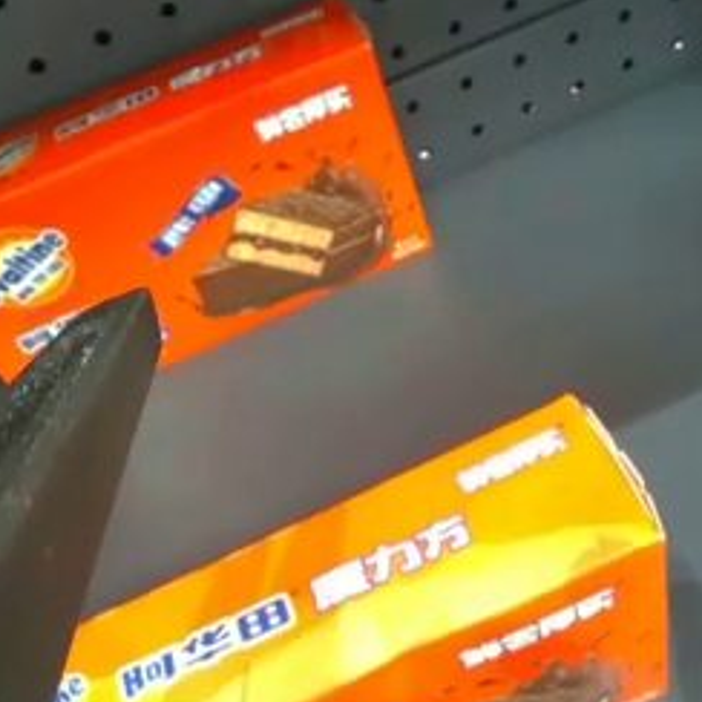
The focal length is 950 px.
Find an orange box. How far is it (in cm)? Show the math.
Position in the image: (208, 188)
Opposite edges: (105, 92), (211, 345)
Apparent size = √((211 - 105)² + (345 - 92)²) = 274 px
True size ≈ 10.5 cm
Distance = focal length × true size / apparent size = 950 × 10.5 / 274 = 36.4 cm
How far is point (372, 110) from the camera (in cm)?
34.1
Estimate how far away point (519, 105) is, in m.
0.412
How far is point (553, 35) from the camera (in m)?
0.395
